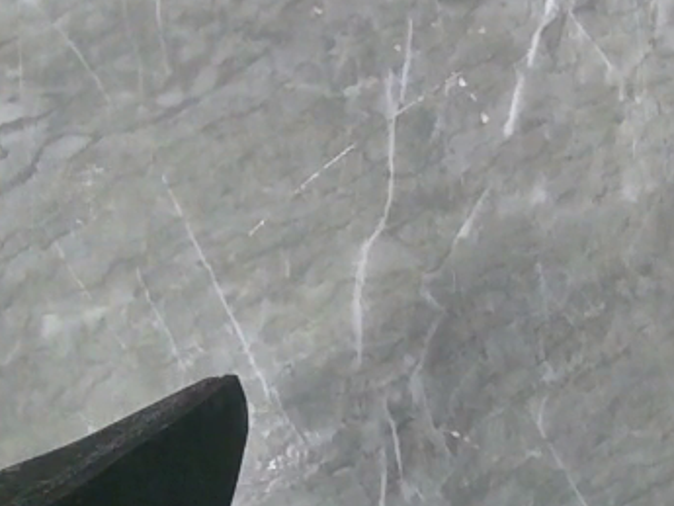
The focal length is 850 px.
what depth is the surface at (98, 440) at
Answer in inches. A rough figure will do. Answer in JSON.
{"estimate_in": 5}
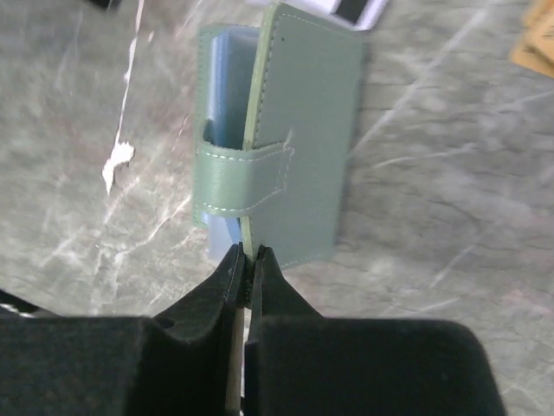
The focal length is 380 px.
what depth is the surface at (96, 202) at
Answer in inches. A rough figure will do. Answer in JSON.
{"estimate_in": 9}
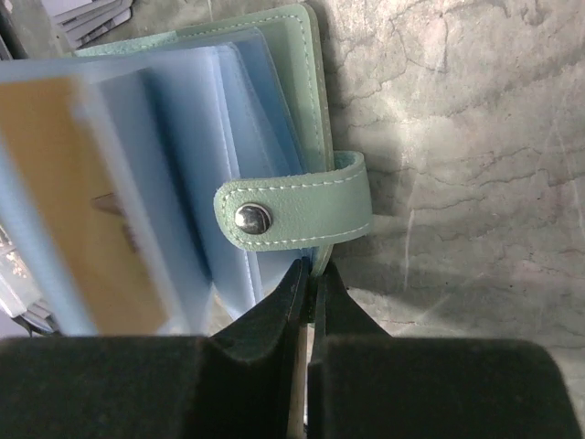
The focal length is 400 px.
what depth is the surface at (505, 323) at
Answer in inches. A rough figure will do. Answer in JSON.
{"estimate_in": 4}
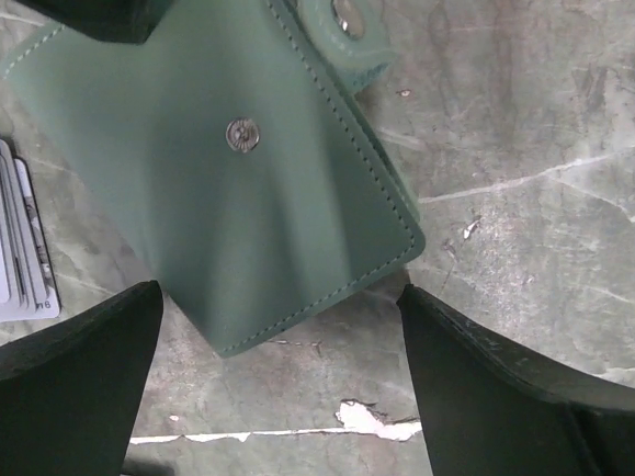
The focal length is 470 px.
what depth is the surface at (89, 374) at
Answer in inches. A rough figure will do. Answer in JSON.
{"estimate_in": 4}
